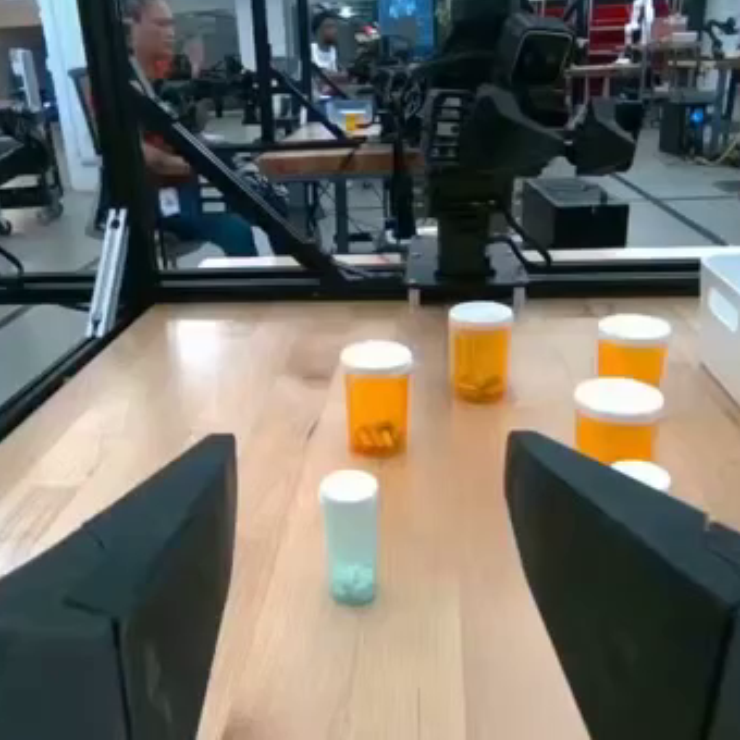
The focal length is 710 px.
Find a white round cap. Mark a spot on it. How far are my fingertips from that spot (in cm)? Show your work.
Where the fingertips would meet: pixel (389, 469), depth ≈ 10.9 cm
White round cap: pixel (621, 401), depth ≈ 38.4 cm
Ahead = object depth − fingertip depth = 38.4 − 10.9 = 27.5 cm
Right of the fingertips ≈ 15.4 cm
Down from the fingertips ≈ 1.0 cm
Total distance = √(ahead² + right² + down²) = √(27.5² + 15.4² + 1.0²) = 31.5 cm
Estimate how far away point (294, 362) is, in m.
0.640
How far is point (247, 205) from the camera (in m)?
0.800
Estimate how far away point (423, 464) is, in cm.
46.0
